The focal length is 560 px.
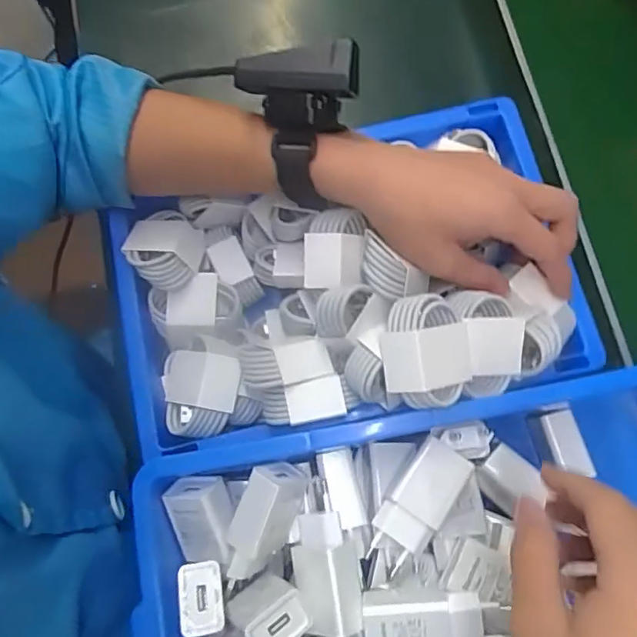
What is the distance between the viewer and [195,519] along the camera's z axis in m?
0.33

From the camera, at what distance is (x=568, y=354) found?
0.37m

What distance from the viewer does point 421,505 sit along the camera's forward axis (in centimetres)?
33.4

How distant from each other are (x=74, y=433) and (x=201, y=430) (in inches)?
3.06

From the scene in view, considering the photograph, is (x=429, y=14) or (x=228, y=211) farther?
(x=429, y=14)

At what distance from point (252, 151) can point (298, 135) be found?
0.102ft

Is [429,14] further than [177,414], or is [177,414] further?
[429,14]

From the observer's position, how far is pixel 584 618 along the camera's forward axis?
202mm

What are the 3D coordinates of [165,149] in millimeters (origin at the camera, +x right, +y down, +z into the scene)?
(-97, -107, 353)

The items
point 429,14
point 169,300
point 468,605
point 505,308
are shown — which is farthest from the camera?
point 429,14

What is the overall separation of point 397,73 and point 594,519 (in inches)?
16.22

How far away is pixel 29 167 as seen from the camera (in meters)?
0.33

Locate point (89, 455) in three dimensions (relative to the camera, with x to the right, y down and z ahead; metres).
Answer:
(-0.146, 0.087, 0.353)

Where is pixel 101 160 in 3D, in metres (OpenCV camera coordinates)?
(-0.138, -0.100, 0.353)

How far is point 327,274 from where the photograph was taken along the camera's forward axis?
0.35 meters

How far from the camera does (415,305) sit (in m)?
0.33

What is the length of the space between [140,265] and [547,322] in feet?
0.88

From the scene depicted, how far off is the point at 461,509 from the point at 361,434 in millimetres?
92

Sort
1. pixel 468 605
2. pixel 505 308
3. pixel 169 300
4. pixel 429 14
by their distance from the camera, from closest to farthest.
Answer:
pixel 468 605 → pixel 505 308 → pixel 169 300 → pixel 429 14

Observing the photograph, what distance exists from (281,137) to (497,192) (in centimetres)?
13.0

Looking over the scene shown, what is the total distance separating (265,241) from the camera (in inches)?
16.17

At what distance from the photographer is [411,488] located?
1.105 feet

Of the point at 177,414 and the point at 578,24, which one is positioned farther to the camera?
the point at 578,24
